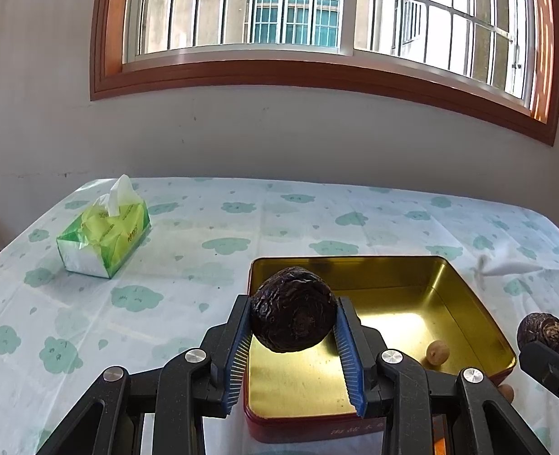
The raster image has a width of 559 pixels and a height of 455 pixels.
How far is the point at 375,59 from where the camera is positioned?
663 mm

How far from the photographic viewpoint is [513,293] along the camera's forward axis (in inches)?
11.89

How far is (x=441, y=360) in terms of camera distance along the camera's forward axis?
0.212 meters

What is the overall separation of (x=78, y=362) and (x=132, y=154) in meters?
0.693

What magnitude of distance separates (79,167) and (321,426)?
101.4cm

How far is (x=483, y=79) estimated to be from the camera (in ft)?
2.354

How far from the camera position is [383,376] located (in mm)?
72

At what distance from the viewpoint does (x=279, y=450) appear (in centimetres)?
15.9

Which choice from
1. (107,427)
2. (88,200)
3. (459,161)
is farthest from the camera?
(459,161)

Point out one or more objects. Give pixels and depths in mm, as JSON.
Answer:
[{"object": "tissue box", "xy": [105, 240], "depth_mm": 308}, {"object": "gold-lined tin", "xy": [464, 299], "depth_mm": 255}, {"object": "dark wrinkled fruit", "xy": [293, 315], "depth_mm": 106}]

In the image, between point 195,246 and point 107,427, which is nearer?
point 107,427

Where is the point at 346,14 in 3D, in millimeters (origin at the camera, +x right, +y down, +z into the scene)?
(179, -603, 602)

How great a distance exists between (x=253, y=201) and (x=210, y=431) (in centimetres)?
42.0

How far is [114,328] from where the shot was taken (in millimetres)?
248

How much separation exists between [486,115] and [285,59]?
0.590 metres

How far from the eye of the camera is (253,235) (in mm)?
428

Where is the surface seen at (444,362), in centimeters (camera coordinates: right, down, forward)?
(16.0, 13.2, 21.4)

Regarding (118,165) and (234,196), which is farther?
(118,165)
